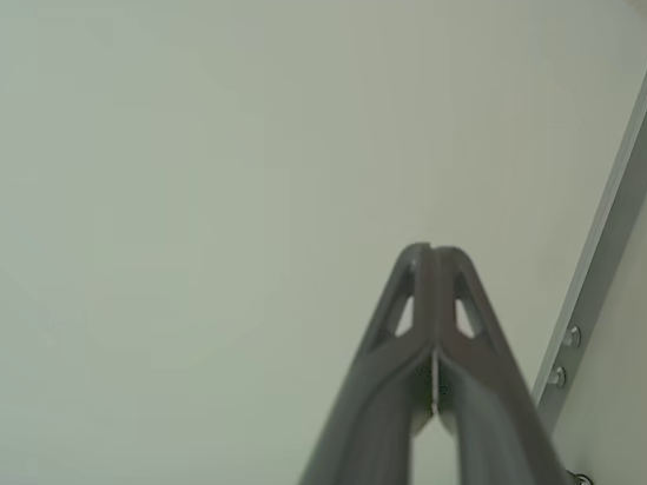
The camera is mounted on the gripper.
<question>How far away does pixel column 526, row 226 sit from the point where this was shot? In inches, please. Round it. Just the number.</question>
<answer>30</answer>
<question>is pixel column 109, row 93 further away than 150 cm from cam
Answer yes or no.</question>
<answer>No</answer>
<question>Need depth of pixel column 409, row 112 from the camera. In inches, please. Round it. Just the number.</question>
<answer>28</answer>
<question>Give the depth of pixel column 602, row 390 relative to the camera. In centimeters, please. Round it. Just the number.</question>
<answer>82</answer>
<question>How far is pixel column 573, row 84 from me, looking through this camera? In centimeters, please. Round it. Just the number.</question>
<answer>67</answer>
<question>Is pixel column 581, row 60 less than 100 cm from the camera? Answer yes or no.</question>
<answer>Yes</answer>
